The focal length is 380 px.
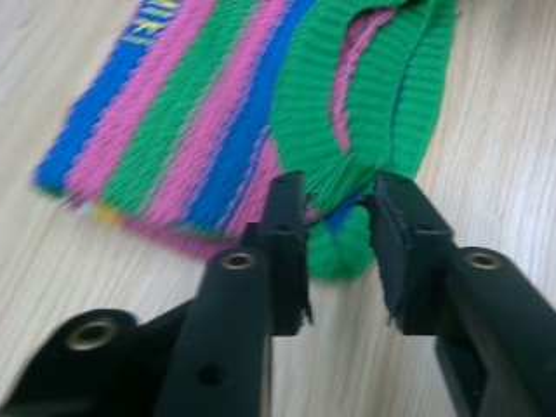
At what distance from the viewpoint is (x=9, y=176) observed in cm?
18.9

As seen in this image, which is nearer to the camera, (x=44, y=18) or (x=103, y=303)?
(x=103, y=303)

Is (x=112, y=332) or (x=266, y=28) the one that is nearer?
(x=112, y=332)

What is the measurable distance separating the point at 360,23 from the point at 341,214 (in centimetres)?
9.2

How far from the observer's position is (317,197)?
0.126m

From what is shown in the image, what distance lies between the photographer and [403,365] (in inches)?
4.64

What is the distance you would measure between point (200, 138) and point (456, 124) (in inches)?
4.10

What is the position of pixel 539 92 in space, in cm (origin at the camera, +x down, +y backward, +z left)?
(-4.6, -14.1, -10.4)

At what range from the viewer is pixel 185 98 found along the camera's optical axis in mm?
172

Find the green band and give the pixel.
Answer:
(332, 105)

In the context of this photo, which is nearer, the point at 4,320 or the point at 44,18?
the point at 4,320

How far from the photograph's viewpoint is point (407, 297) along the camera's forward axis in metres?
0.080

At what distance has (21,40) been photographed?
22.7cm

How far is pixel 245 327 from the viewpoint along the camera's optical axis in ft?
0.196

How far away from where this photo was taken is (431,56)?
0.509ft

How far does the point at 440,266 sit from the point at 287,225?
3.4 cm

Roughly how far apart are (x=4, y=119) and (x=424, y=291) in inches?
8.73

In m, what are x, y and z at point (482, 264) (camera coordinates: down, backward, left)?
(0.011, -0.072, -0.041)
